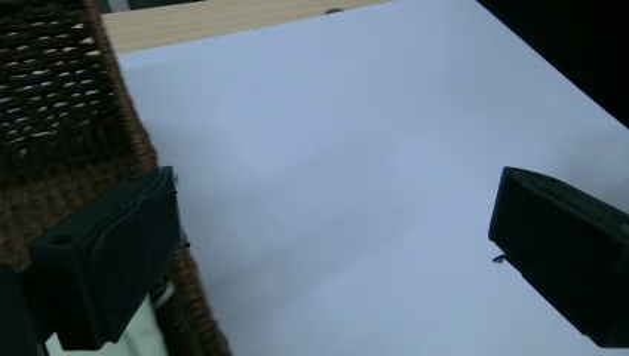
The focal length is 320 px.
Question: Can you tell how far the surface at (462, 122) is from the camera?
Answer: 37.5 centimetres

Question: Which is nearer in depth, the white sheet seen at (334, 165) or the surface at (438, 97)?
Answer: the white sheet seen at (334, 165)

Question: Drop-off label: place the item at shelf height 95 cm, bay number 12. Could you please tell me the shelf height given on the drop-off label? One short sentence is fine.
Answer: The shelf height given is 95 cm.

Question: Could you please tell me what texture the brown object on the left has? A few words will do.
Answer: Woven, like wicker

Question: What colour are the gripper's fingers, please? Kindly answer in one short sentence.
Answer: The gripper's fingers are black.

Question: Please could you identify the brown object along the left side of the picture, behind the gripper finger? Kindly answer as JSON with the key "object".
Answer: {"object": "wicker basket"}

